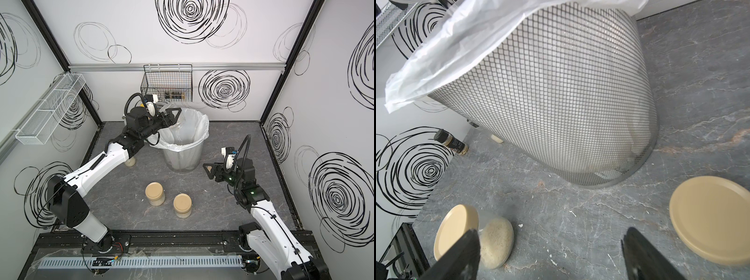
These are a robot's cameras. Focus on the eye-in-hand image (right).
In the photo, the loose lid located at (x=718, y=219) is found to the right of the gripper.
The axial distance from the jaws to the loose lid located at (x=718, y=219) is 3.0 in.
